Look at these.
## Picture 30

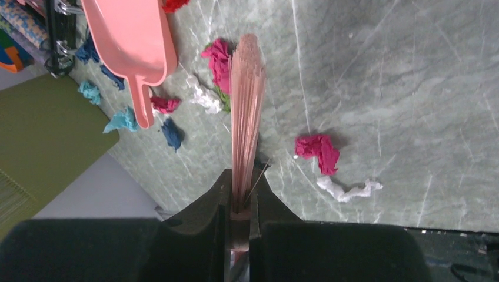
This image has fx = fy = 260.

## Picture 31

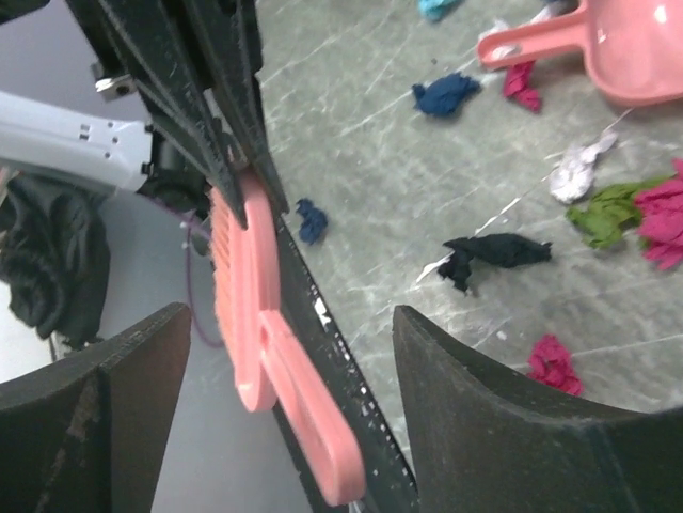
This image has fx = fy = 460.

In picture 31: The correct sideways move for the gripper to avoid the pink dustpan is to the left.
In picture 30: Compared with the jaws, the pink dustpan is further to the left in the image.
